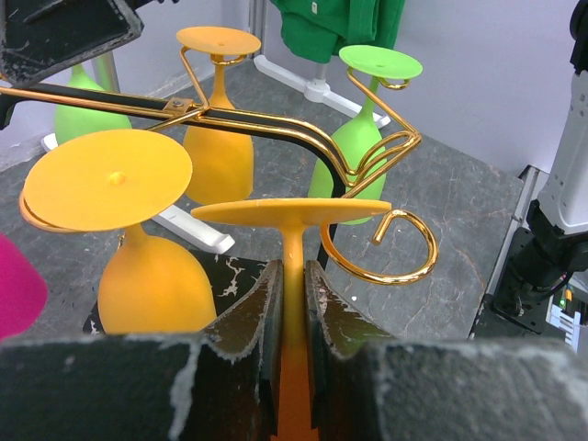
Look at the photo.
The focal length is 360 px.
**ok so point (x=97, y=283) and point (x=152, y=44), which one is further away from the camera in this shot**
point (x=152, y=44)

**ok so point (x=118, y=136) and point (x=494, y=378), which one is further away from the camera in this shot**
point (x=118, y=136)

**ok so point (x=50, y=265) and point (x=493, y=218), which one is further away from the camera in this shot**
point (x=493, y=218)

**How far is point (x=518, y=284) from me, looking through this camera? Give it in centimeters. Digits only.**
52.4

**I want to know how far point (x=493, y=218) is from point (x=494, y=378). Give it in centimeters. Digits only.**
68.7

